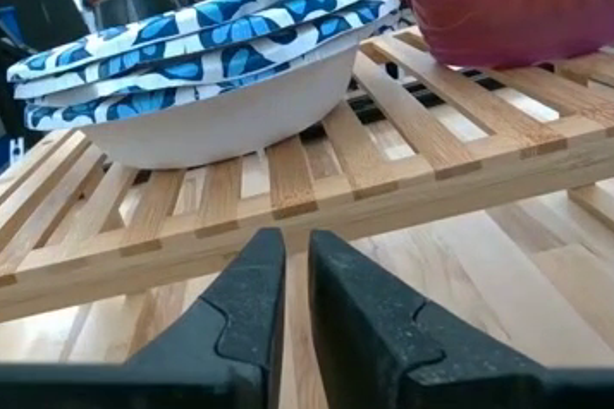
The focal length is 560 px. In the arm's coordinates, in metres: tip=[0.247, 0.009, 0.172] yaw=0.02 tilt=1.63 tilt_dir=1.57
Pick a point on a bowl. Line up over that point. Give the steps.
Bowl: at (525, 14)
Going straight down, the gripper lands at: (337, 381)
Offset right in the image ≈ 0.113 m
Offset up in the image ≈ 0.144 m
Image right, in the arm's axes = (cos(yaw), sin(yaw)) = (cos(0.02), sin(0.02)) = (1.000, 0.020)
Image up, in the arm's axes = (-sin(yaw), cos(yaw)) = (-0.020, 1.000)
Move = offset right * image right + offset up * image up = 0.113 * (1.000, 0.020) + 0.144 * (-0.020, 1.000) = (0.110, 0.146) m
Goal = tip + move = (0.247, 0.009) + (0.110, 0.146) = (0.357, 0.155) m
Distance to move = sqrt(0.110^2 + 0.146^2) = 0.183 m
Lined up already (within 0.02 m)? 0.183 >= 0.02, so no
